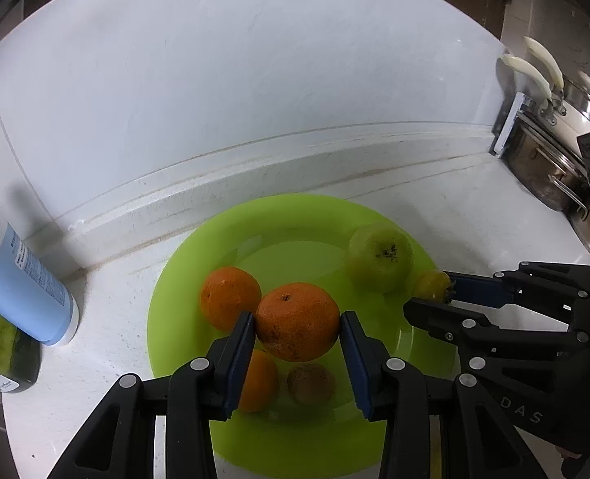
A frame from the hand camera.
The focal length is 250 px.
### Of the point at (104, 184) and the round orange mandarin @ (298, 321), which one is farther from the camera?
point at (104, 184)

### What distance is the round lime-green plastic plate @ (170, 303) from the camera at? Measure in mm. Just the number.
157

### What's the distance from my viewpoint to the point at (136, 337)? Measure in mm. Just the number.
155

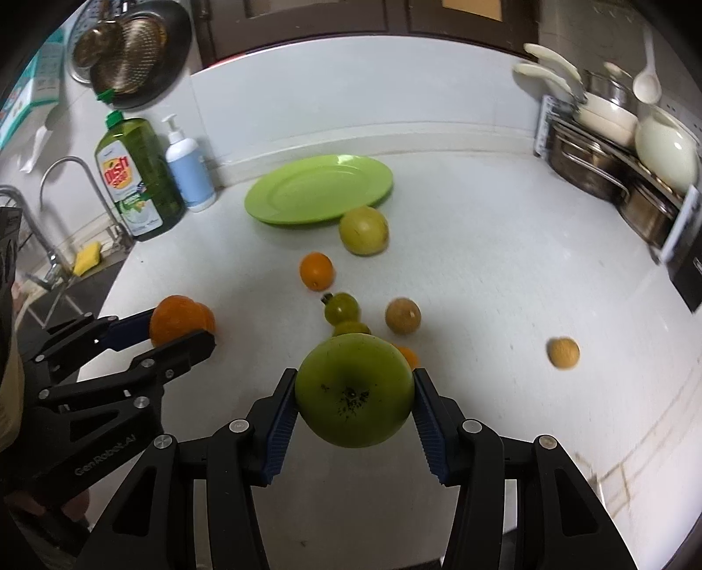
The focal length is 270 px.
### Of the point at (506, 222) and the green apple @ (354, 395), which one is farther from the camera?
point at (506, 222)

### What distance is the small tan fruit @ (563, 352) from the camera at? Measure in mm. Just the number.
166

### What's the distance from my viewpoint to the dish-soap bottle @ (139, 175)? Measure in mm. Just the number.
292

